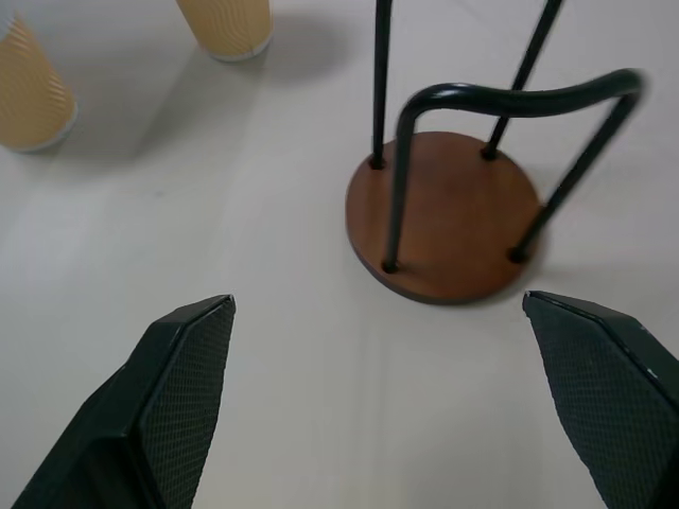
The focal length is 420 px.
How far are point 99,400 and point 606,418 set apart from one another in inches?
3.29

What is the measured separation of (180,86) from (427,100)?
22.4cm

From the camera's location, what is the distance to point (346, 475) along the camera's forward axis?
176mm

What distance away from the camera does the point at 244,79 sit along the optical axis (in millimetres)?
281

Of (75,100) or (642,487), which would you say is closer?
(642,487)

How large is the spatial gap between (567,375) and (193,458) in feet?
0.243

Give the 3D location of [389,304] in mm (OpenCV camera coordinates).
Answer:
(28, 25, 212)

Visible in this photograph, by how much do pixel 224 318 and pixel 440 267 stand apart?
13.9 centimetres

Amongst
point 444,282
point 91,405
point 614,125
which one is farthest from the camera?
point 444,282

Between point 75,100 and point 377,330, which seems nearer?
point 377,330

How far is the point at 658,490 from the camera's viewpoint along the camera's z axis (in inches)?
2.40

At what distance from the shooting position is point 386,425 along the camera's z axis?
184 mm

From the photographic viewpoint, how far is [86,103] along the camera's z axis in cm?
27.8

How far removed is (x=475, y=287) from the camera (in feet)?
0.665

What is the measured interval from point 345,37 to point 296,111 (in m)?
0.074

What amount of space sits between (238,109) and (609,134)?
0.694ft

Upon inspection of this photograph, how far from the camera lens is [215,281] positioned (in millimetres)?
217

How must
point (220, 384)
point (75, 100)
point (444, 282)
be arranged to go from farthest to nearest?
1. point (75, 100)
2. point (444, 282)
3. point (220, 384)

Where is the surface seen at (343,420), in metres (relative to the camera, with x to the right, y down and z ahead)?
(0.004, 0.074, 0.187)

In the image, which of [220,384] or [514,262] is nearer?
[220,384]

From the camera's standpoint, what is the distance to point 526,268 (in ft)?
0.703

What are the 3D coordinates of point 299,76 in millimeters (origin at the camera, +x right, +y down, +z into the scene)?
(-24, -121, 280)

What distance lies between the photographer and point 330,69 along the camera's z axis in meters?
0.281
